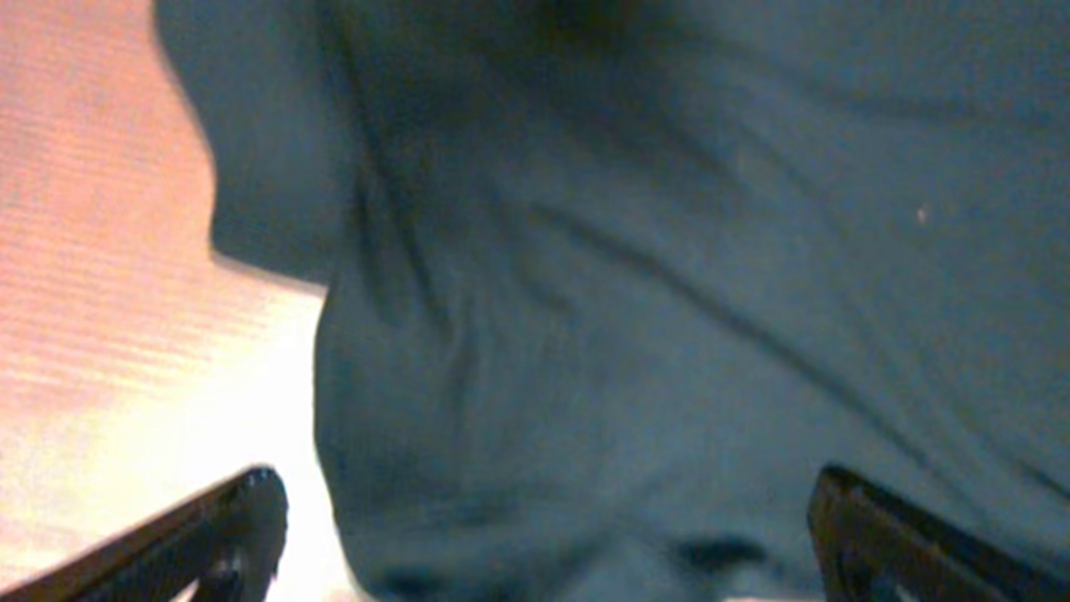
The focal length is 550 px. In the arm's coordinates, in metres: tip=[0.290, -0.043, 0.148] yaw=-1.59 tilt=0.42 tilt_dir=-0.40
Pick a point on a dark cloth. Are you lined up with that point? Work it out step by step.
Dark cloth: pixel (674, 219)
Where the gripper would land: (481, 351)
Error right in the picture ≈ 0.092 m
Error up in the picture ≈ 0.062 m
Picture right, in the arm's axes = (cos(yaw), sin(yaw)) = (cos(-1.59), sin(-1.59)) = (-0.019, -1.000)
Picture up, in the arm's axes = (-sin(yaw), cos(yaw)) = (1.000, -0.019)
Move = error right × picture right + error up × picture up = 0.092 × (-0.019, -1.000) + 0.062 × (1.000, -0.019) = (0.060, -0.093) m
Goal = tip + move = (0.290, -0.043) + (0.060, -0.093) = (0.350, -0.136) m
Length of the move = √(0.060² + (-0.093)²) = 0.111 m
Lined up (within 0.02 m)? 0.111 ≥ 0.02, so no
